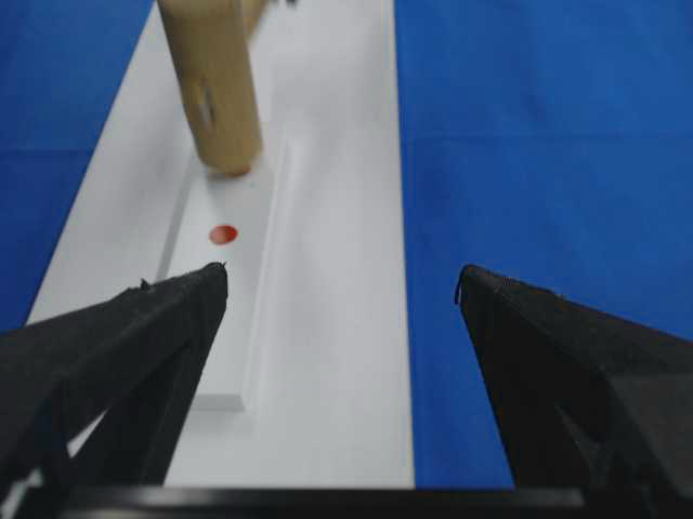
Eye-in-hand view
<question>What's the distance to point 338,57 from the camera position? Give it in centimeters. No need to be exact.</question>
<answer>57 centimeters</answer>
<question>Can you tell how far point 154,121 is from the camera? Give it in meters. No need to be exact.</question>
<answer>0.53 meters</answer>
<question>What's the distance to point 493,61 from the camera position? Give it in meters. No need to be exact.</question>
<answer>0.57 meters</answer>
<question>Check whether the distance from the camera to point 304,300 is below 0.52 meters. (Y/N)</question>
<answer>Y</answer>
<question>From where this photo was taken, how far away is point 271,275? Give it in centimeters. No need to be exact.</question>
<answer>42 centimeters</answer>
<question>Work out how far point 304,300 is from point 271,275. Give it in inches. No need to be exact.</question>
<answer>1 inch</answer>
